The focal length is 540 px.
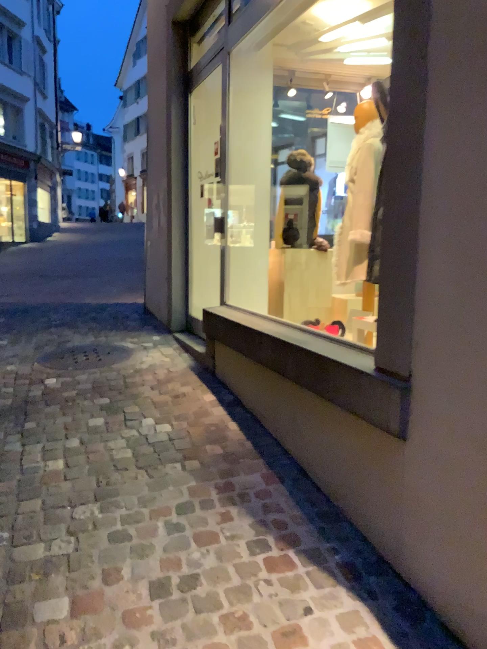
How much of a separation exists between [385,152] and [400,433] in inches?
36.2

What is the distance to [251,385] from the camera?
3.07 meters

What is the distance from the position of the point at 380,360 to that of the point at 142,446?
1.37 metres

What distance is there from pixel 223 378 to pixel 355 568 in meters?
1.84

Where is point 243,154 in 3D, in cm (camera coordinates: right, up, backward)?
(1, 115, -382)

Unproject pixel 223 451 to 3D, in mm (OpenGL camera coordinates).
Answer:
(-94, -652, -2641)

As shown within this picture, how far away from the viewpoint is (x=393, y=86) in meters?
1.75

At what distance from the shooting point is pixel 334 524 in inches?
80.8

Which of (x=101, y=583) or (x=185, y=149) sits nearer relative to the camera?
(x=101, y=583)

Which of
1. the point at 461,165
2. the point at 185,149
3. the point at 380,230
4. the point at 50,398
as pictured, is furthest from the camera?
the point at 185,149

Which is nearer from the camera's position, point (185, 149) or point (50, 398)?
point (50, 398)

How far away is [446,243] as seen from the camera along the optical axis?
1525 mm

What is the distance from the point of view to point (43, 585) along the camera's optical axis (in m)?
1.75

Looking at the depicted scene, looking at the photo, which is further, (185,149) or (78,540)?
(185,149)

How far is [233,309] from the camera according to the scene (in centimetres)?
345

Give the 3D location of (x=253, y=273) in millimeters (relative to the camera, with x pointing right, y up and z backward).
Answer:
(74, 290, -3604)

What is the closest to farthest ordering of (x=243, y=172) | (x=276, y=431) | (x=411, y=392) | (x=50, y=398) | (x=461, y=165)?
(x=461, y=165)
(x=411, y=392)
(x=276, y=431)
(x=50, y=398)
(x=243, y=172)

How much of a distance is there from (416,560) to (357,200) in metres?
2.46

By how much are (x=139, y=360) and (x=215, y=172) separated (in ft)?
4.87

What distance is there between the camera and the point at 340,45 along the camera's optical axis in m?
4.40

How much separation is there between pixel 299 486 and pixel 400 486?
0.65m

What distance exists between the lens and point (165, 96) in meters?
4.85

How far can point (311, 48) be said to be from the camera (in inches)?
174
